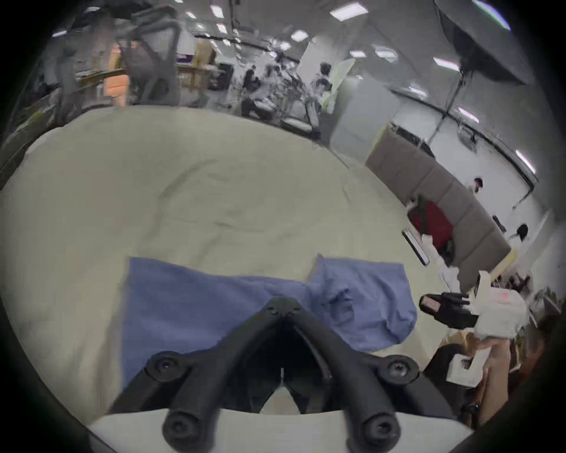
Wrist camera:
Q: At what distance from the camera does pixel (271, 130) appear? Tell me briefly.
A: 74.7 centimetres, roughly.
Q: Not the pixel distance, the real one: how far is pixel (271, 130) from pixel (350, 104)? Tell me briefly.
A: About 252.3 centimetres, straight-line.
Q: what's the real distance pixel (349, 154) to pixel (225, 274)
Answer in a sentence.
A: It comes to 343.6 centimetres.
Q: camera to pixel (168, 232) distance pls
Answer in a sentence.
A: I'd estimate 18.4 centimetres.
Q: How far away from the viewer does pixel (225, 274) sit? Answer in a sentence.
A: It's roughly 18.4 centimetres from the lens.
